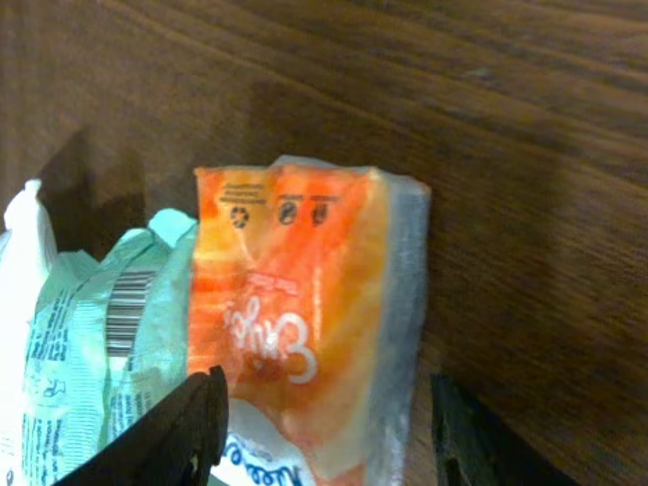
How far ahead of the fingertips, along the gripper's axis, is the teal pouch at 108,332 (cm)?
2.4 cm
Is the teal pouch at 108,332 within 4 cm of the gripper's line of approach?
no
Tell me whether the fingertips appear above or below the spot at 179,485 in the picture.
above
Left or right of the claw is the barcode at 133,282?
left
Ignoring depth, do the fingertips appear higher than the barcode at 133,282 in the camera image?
no
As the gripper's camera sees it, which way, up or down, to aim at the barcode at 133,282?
up
